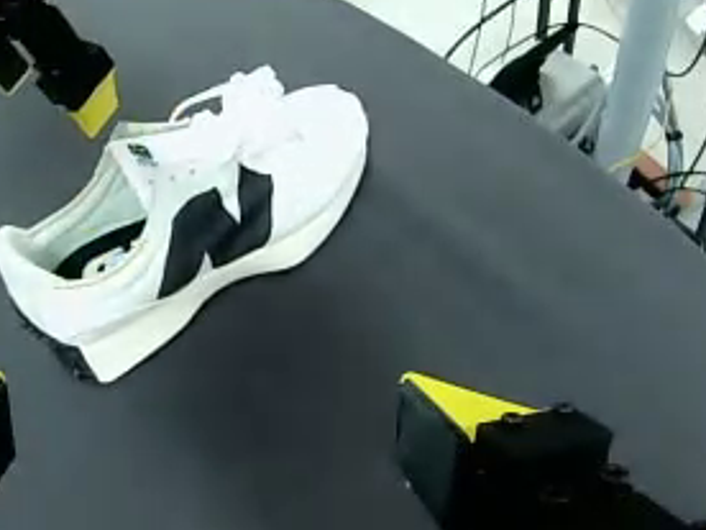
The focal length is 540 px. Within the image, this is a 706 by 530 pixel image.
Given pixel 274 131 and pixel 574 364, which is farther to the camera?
pixel 274 131

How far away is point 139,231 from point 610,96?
32.00 inches

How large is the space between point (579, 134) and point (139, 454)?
3.701 ft

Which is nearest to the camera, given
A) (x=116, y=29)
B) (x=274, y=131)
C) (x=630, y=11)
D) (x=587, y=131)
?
(x=274, y=131)

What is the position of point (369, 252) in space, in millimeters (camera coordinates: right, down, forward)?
(12, -9, 389)

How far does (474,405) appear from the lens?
105mm

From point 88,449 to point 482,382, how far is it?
0.252 metres

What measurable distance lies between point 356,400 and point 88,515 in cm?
18.1

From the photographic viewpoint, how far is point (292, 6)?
597 millimetres

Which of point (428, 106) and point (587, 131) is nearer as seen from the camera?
point (428, 106)

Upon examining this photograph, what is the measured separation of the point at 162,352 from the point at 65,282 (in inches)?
3.52

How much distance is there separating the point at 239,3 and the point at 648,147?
37.37 inches

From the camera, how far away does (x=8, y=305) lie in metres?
0.376

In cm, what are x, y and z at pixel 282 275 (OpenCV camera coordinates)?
(-4.9, 0.7, 38.2)

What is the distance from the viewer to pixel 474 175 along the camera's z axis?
0.420 m

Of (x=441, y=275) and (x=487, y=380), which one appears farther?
(x=441, y=275)

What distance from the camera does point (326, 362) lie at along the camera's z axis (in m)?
0.342

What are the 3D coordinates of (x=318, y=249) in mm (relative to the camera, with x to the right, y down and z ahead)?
(-25, -11, 392)

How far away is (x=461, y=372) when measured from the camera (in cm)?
33.2

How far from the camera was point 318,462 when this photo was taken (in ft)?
1.002

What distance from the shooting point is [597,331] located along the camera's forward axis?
33.8 cm

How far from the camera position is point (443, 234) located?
1.286 feet

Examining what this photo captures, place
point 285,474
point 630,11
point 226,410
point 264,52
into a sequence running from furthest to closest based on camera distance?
1. point 630,11
2. point 264,52
3. point 226,410
4. point 285,474
